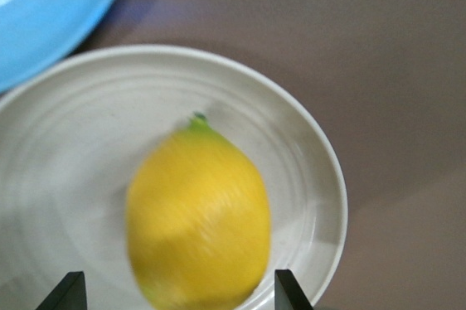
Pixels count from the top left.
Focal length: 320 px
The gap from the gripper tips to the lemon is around 4.3 centimeters.
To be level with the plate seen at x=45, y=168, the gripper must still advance 2.1 centimeters.
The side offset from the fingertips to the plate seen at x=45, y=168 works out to 7.7 centimeters left.
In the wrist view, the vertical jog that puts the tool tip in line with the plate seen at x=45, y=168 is 5.2 centimeters up.
